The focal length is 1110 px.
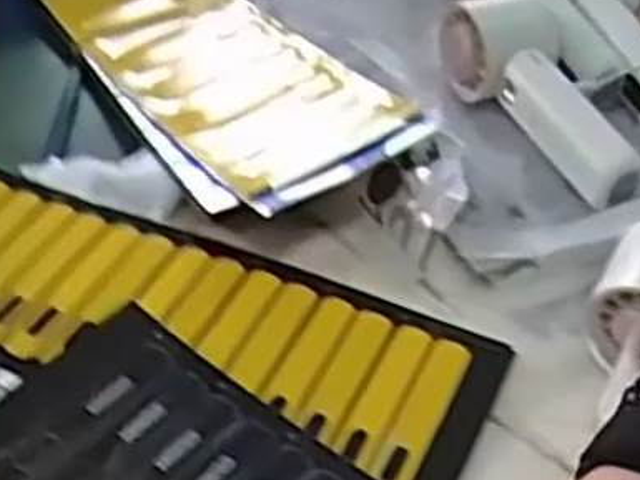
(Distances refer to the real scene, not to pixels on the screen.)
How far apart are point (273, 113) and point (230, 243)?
97mm

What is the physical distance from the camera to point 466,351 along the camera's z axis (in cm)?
50.9

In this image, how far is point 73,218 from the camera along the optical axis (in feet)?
1.896

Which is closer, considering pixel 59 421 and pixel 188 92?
pixel 59 421

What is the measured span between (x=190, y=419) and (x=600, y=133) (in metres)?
0.268

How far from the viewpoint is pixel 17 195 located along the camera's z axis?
0.590 m

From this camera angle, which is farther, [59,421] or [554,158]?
[554,158]

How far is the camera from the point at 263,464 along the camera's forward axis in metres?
0.467

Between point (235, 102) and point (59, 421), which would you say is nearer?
point (59, 421)

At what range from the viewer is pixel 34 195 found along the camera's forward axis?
0.592 meters

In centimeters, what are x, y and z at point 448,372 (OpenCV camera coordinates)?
(5.8, 6.1, 50.1)

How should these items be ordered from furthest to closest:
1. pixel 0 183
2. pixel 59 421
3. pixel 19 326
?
1. pixel 0 183
2. pixel 19 326
3. pixel 59 421

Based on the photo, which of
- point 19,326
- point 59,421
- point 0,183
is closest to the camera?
point 59,421

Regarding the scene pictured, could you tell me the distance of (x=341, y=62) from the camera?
2.126 ft

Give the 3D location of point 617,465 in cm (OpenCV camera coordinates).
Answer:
(8.5, 6.5, 31.0)

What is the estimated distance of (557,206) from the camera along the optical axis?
0.593 meters

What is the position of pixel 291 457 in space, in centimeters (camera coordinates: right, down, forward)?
(-1.1, 9.2, 47.0)

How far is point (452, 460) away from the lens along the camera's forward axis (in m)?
0.473

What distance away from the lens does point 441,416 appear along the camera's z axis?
48.4cm

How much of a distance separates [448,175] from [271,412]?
0.495 feet

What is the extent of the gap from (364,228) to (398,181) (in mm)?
30

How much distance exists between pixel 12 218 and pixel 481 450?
0.269 m

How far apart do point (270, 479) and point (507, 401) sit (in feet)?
0.373
